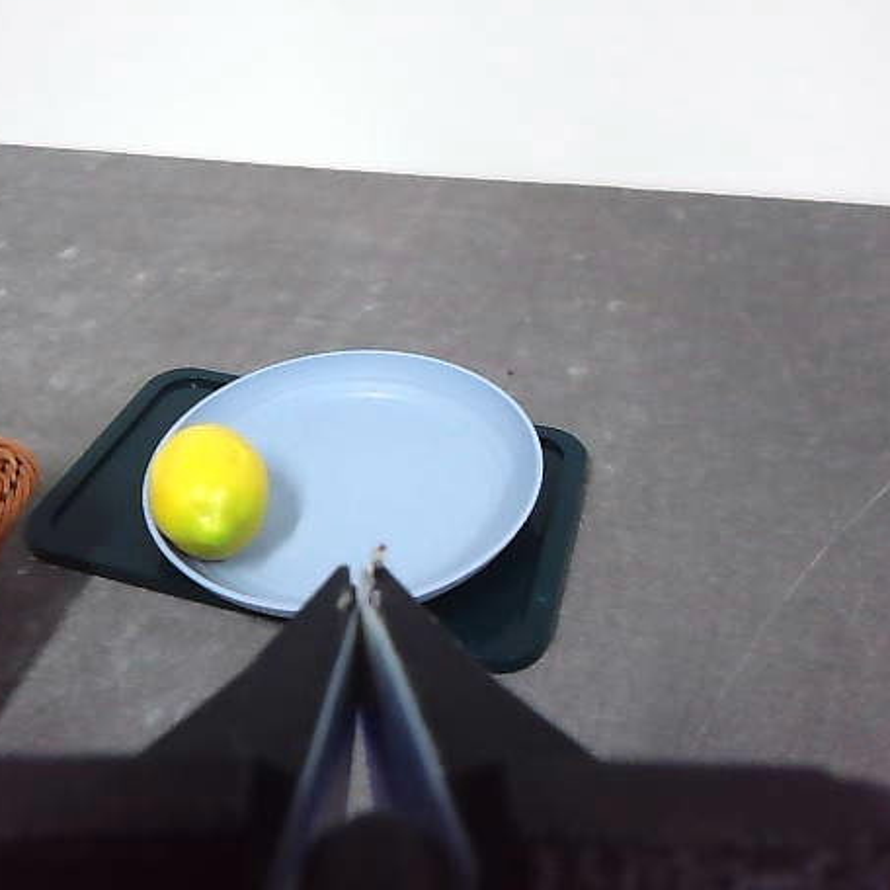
Prompt: If someone looks at this photo as it is, which side, right or left, should they search for the lemon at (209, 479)?
Response: left

Prompt: To get the lemon out of the picture by the longest sideways route, do I slide it right or left?
Response: right

